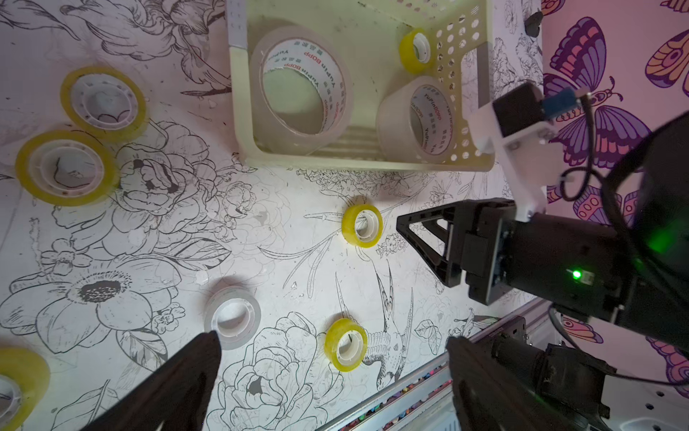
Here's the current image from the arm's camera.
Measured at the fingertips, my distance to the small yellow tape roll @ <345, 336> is 21.3 centimetres.
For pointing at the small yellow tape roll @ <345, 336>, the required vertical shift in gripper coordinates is down.
